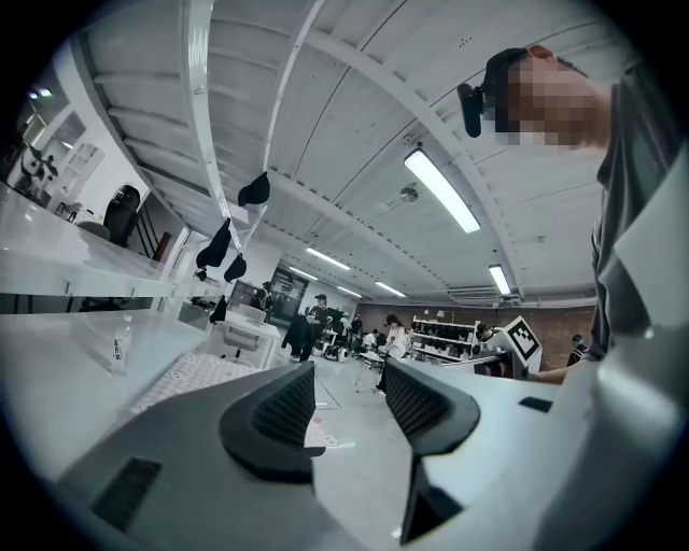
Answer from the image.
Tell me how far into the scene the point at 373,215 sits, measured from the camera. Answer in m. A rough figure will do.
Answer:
Approx. 2.55 metres
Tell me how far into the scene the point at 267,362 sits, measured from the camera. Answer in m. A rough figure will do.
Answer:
Approx. 1.59 metres
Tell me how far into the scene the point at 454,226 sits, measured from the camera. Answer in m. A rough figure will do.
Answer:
Approx. 2.10 metres
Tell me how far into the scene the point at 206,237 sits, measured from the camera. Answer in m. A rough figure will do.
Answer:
Approx. 1.25 metres
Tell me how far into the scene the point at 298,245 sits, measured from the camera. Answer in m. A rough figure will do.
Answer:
Approx. 4.30 metres
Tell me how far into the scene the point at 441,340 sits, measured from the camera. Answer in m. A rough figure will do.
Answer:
Approx. 3.75 metres
